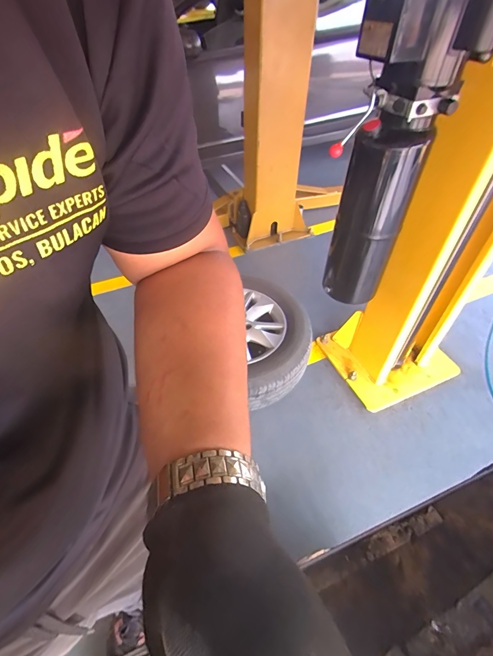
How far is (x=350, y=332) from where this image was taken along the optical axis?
149.3cm

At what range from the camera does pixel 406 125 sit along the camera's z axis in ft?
2.341

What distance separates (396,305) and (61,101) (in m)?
1.510

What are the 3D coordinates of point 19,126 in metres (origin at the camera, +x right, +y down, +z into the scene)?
(-0.097, -0.086, 0.131)

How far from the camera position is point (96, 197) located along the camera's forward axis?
0.173m

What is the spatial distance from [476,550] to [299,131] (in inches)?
76.53

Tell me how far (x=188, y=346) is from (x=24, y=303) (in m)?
0.104

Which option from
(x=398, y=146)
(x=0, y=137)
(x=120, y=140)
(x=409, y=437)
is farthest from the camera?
(x=409, y=437)

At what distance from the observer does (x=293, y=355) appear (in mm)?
1331

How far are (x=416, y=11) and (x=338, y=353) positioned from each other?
115.7 centimetres

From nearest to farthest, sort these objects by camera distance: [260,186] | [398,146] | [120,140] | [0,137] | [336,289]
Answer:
[0,137] → [120,140] → [398,146] → [336,289] → [260,186]

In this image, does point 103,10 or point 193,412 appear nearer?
point 103,10

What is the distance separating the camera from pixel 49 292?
17.6 cm

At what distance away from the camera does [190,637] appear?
0.129 meters

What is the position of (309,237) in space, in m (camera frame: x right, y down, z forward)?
(0.400, -0.584, 2.118)

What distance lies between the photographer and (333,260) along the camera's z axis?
1.087 m

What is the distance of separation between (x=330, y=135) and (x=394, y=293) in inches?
57.33

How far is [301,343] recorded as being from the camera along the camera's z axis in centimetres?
136.4

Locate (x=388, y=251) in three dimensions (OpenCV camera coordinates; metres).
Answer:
(0.396, -0.216, 0.939)

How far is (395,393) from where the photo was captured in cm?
139.3

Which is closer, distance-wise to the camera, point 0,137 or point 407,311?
point 0,137

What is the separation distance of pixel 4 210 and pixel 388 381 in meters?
1.516

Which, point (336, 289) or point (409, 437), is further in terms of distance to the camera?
point (409, 437)
